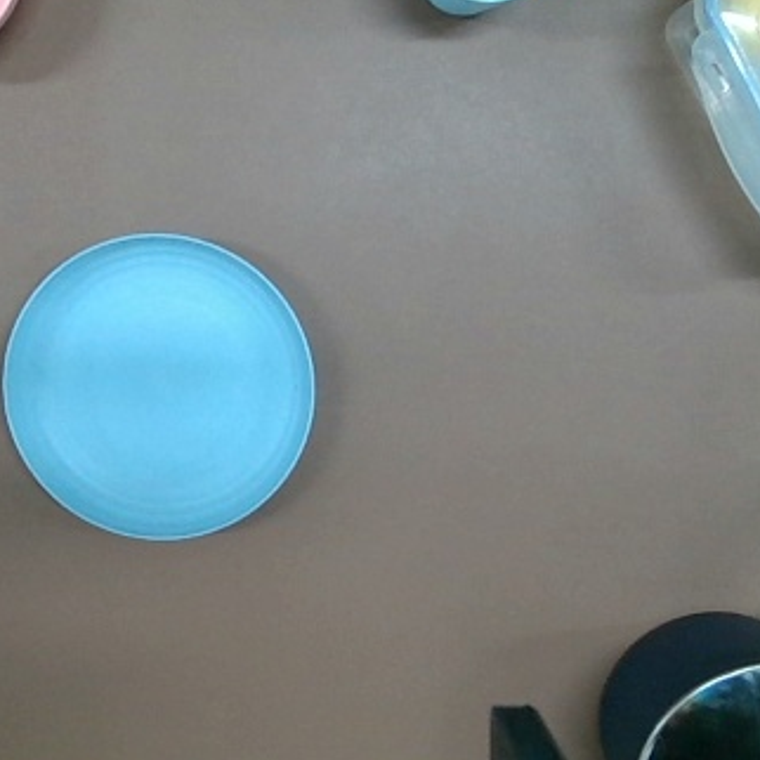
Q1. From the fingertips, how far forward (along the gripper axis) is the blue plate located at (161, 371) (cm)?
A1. 44.1 cm more.

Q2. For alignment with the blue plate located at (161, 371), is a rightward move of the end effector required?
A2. No.

